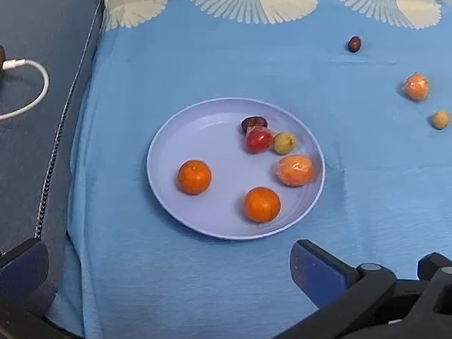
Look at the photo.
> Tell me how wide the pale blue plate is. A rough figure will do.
8 inches
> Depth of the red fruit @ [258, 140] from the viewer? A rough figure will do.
17 inches
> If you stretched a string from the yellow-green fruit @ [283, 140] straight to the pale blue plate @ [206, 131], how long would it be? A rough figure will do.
4 inches
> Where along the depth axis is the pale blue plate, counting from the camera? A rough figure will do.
18 inches
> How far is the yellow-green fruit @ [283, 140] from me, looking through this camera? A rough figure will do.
16 inches
